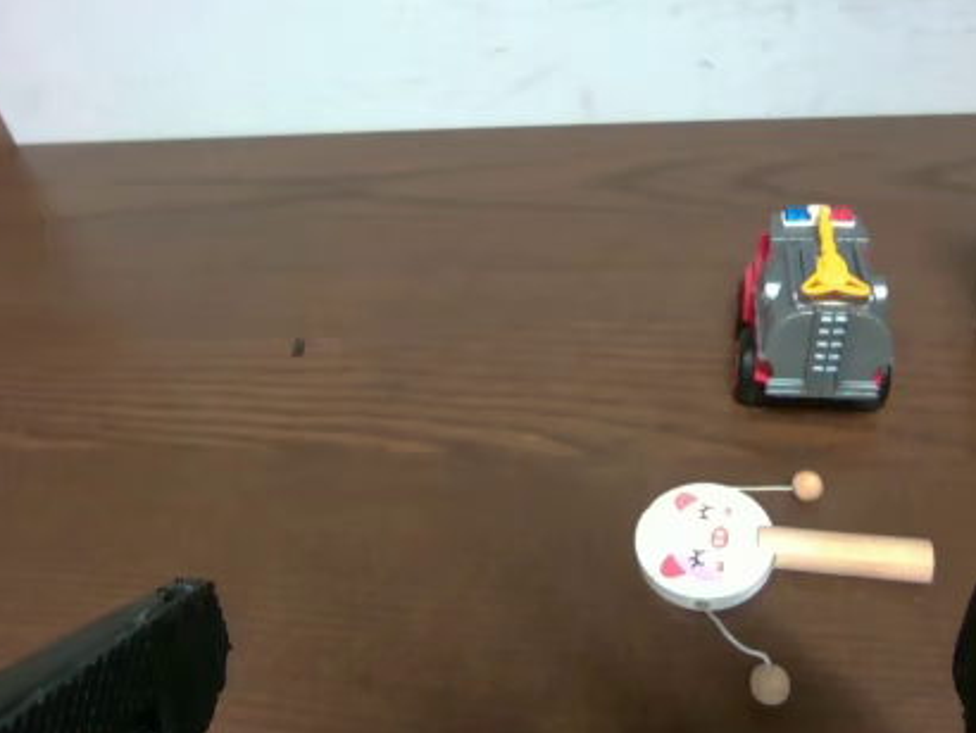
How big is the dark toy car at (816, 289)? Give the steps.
Actual span ≈ 8.5 cm
Edges: (813, 401), (820, 203)
Apparent span = √((820 - 813)² + (401 - 203)²) = 198 px
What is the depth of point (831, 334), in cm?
30.8
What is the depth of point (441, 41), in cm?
58.4
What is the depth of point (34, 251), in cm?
51.4
